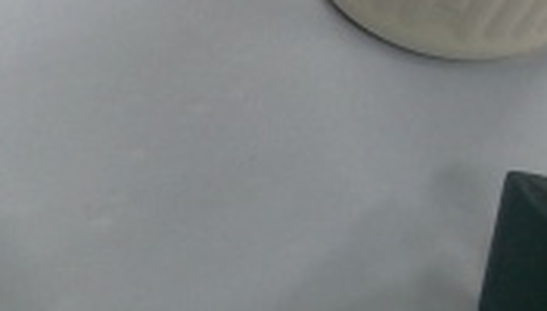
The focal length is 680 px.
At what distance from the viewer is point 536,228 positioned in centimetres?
8.5

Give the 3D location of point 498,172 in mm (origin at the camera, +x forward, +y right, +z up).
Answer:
(120, 37, -3)

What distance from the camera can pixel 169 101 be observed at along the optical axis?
0.386 feet

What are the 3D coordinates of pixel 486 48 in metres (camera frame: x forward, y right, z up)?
(0.127, 0.037, 0.018)

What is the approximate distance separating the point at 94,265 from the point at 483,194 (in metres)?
0.065

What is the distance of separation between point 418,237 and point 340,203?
0.013 m

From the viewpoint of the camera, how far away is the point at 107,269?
10.1 centimetres

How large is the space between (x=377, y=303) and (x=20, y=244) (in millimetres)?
56

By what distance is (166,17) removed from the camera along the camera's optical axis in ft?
0.414

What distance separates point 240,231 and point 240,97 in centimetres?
2.5

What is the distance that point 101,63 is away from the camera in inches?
4.70

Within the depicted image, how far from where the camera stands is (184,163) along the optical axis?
112 millimetres

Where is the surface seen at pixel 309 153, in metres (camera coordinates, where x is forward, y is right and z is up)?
(0.117, 0.006, 0.000)

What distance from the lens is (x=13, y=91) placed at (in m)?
0.114

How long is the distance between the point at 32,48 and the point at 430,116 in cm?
7.1

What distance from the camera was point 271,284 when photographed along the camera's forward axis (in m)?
0.104

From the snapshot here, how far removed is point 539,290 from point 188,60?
0.225ft

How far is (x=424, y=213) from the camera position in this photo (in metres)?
0.114
